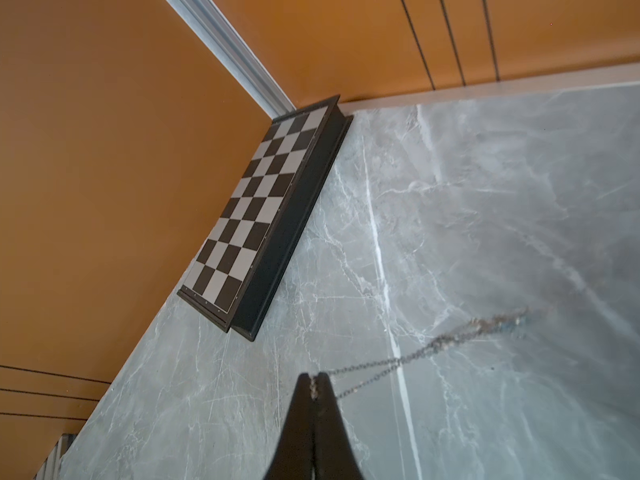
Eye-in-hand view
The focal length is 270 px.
Q1. Which is nearer in depth, pixel (131, 67) or pixel (491, 288)?
A1. Pixel (491, 288).

Q2. Which is nearer in depth, pixel (207, 123) or pixel (382, 39)?
A2. Pixel (382, 39).

Q3. Which is nearer in depth, pixel (63, 255) or pixel (547, 48)?
A3. Pixel (547, 48).

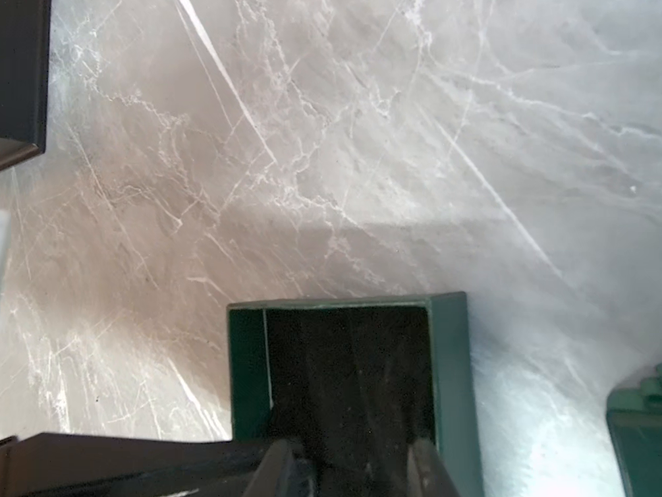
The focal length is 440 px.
Q4. Which is nearer in depth, pixel (344, 234) or pixel (168, 447)?
A4. Pixel (168, 447).

Q5. Which is nearer in depth, pixel (544, 338) or pixel (344, 412)?
A5. Pixel (544, 338).

Q6. Which is nearer in depth, pixel (120, 154) or pixel (600, 398)?
A6. Pixel (600, 398).

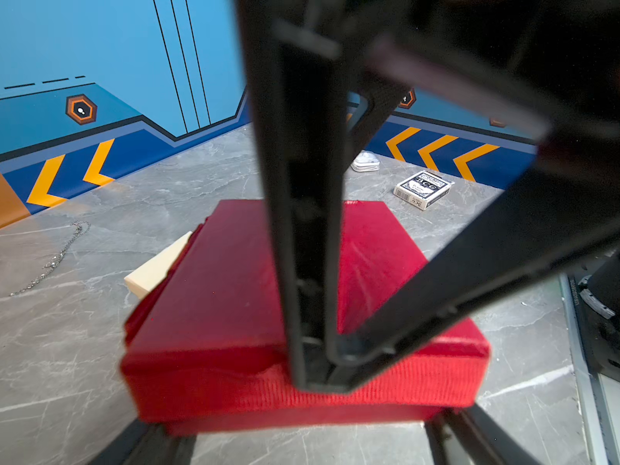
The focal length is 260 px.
Q7. Which is nearer in depth, pixel (35, 67) or pixel (105, 440)?
A7. Pixel (105, 440).

Q8. Which is nearer in depth, pixel (18, 36) or pixel (86, 288)?
A8. Pixel (86, 288).

Q9. Which is nearer in depth, pixel (252, 310) or pixel (254, 449)?
A9. Pixel (252, 310).

